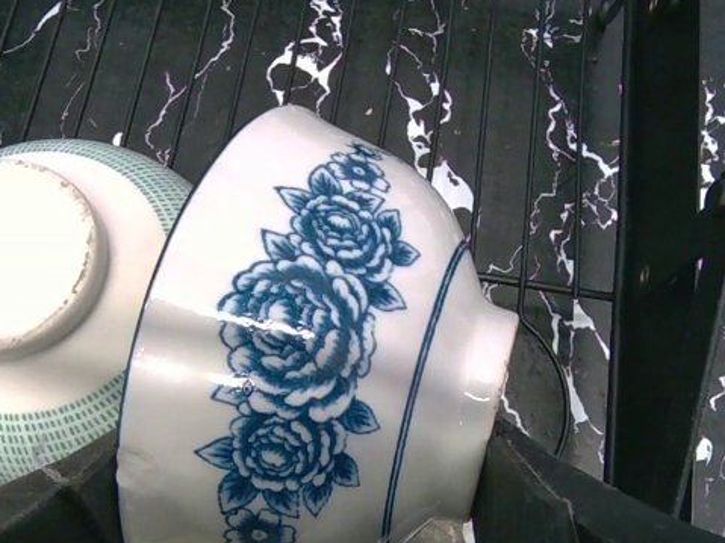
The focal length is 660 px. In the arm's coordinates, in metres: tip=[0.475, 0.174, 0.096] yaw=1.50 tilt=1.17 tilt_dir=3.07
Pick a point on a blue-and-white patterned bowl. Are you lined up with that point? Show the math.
Blue-and-white patterned bowl: at (320, 348)
Spot straight below the gripper: (316, 424)
Gap right in the image ≈ 0.002 m
Gap up in the image ≈ 0.003 m
Image right, in the arm's axes = (cos(yaw), sin(yaw)) = (cos(1.50), sin(1.50)) = (0.071, 0.997)
Image up, in the arm's axes = (-sin(yaw), cos(yaw)) = (-0.997, 0.071)
Move = gap right * image right + gap up * image up = 0.002 * (0.071, 0.997) + 0.003 * (-0.997, 0.071) = (-0.003, 0.002) m
Goal = tip + move = (0.475, 0.174) + (-0.003, 0.002) = (0.472, 0.176) m
Length of the move = sqrt((-0.003)^2 + 0.002^2) = 0.004 m
Lined up (within 0.02 m)? 0.004 < 0.02, so yes
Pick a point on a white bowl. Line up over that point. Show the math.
White bowl: at (21, 250)
Spot straight below the gripper: (316, 424)
Gap right in the image ≈ -0.069 m
Gap up in the image ≈ 0.039 m
Image right, in the arm's axes = (cos(yaw), sin(yaw)) = (cos(1.50), sin(1.50)) = (0.071, 0.997)
Image up, in the arm's axes = (-sin(yaw), cos(yaw)) = (-0.997, 0.071)
Move = gap right * image right + gap up * image up = -0.069 * (0.071, 0.997) + 0.039 * (-0.997, 0.071) = (-0.044, -0.066) m
Goal = tip + move = (0.475, 0.174) + (-0.044, -0.066) = (0.431, 0.108) m
Length of the move = sqrt((-0.044)^2 + (-0.066)^2) = 0.079 m
Already lined up (within 0.02 m)? 0.079 >= 0.02, so no
